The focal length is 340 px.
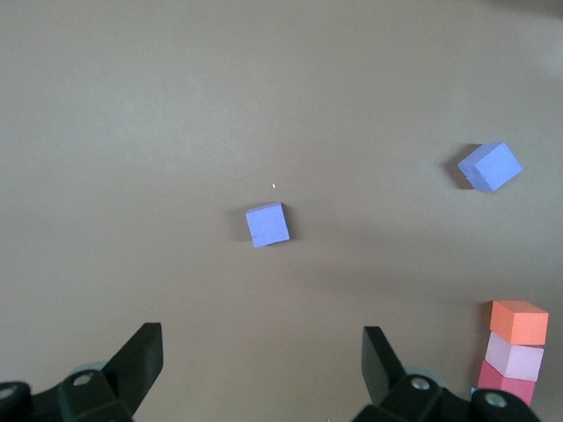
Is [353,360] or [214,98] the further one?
[353,360]

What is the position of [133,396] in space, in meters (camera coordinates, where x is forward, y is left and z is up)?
(0.121, 0.054, -0.065)

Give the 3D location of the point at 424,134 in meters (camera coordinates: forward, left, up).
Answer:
(0.614, -0.254, 0.145)

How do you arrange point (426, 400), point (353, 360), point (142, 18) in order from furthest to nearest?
point (353, 360), point (142, 18), point (426, 400)

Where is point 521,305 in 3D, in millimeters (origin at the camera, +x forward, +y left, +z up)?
(631, -443, -170)

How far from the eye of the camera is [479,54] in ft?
1.964

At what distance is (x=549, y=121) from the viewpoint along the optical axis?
0.614 metres

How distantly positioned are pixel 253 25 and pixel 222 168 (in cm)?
25.4

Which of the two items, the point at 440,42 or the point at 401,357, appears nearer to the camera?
the point at 440,42

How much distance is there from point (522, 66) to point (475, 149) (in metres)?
0.164

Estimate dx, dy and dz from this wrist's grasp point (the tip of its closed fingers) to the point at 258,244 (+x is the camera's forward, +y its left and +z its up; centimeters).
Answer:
(40.8, 3.3, 1.2)

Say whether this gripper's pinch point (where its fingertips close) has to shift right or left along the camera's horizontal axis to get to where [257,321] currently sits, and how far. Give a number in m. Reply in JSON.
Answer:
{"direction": "left", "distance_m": 0.041}

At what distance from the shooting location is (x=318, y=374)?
2.187 feet

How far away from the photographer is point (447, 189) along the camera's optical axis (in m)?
0.626

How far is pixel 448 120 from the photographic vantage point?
0.612 m

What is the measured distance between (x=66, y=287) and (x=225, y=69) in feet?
1.654

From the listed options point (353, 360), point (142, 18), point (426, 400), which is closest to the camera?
point (426, 400)

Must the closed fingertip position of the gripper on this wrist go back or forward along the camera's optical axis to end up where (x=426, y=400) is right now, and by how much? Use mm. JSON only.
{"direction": "back", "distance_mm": 67}

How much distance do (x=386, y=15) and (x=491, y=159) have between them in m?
0.306

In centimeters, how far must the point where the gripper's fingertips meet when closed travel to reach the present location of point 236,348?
53.9

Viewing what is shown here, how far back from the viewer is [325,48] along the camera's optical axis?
59.5 cm

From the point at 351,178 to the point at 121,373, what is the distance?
549mm

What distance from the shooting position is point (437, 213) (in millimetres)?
631

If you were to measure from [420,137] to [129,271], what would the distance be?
593 millimetres

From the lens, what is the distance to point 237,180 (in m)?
0.621

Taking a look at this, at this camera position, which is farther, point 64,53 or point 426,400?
point 64,53

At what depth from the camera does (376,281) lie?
0.645m
